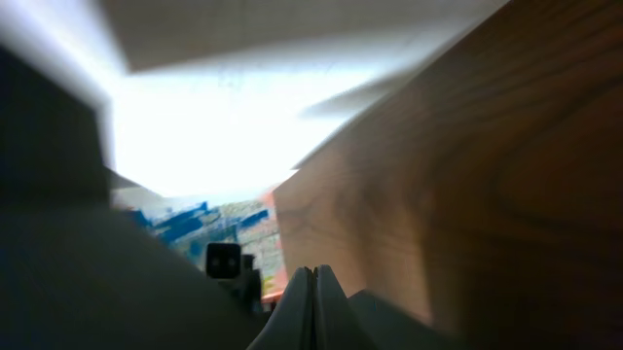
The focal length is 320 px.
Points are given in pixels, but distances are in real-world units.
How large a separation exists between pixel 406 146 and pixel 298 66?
0.12 m

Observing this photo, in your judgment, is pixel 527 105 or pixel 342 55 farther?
pixel 342 55

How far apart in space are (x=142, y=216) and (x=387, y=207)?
3.247ft

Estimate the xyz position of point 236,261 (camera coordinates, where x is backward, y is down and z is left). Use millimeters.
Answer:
(-353, 98, 81)

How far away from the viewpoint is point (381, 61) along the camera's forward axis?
0.814 ft

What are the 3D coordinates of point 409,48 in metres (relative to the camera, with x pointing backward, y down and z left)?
(-0.233, -0.093, -0.075)

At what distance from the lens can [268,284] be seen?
116.1 centimetres

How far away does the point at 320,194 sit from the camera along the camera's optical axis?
55.2 centimetres

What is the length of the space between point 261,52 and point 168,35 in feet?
0.19

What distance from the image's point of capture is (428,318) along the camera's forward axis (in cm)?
29.4

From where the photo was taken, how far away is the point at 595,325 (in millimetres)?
160

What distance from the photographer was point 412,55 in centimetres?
24.6

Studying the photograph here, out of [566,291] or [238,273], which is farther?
[238,273]

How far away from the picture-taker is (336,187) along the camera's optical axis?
0.48 metres

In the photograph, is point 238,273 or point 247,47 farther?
point 238,273

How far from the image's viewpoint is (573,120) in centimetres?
15.7

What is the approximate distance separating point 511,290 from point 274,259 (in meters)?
1.04

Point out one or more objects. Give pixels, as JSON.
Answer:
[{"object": "dark lid", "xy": [58, 233]}]
